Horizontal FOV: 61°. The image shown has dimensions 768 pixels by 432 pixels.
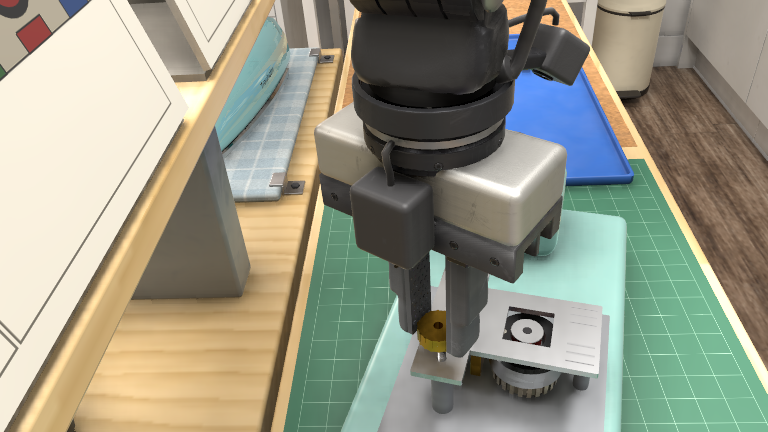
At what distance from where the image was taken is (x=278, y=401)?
479mm

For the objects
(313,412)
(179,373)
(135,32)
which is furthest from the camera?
(179,373)

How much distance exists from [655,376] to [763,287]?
1479mm

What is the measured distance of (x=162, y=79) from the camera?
204 mm

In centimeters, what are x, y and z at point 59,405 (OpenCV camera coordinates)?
(-6.8, 4.0, 13.6)

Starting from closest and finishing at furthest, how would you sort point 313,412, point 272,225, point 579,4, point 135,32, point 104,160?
point 104,160 < point 135,32 < point 313,412 < point 272,225 < point 579,4

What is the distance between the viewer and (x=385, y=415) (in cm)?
41.5

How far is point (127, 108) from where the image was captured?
0.182 m

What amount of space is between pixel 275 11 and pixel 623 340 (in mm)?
1903

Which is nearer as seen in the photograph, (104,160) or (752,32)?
(104,160)

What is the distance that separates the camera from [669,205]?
63.2 centimetres

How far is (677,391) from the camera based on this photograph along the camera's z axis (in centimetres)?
46.2

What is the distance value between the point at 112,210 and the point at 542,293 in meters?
0.384

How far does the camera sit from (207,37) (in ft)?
0.800

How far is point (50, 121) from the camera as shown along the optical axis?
0.150 m

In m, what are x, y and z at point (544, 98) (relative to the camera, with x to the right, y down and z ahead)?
(0.201, -0.147, 0.813)

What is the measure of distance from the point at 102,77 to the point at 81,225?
0.045 m

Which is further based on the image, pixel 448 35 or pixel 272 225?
pixel 272 225

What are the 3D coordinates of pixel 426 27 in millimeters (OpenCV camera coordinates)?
(16, -72, 248)

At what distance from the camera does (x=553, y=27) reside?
318mm

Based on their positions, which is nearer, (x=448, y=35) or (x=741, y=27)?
(x=448, y=35)

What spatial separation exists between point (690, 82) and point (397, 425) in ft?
8.675

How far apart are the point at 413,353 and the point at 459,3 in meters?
0.284
